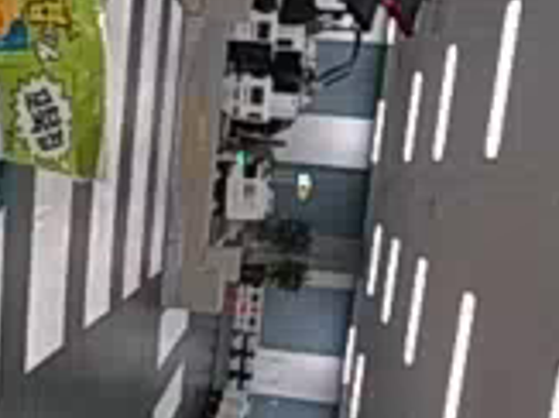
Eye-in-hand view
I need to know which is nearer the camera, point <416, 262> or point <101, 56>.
point <101, 56>
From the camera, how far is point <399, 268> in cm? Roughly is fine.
It's about 1041 cm away.
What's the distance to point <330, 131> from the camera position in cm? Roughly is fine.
Its depth is about 1443 cm.
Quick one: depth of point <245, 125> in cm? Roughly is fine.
1021 cm from the camera.
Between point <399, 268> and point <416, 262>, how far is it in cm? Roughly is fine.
About 119 cm.
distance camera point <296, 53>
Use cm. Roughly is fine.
Roughly 1000 cm from the viewpoint.
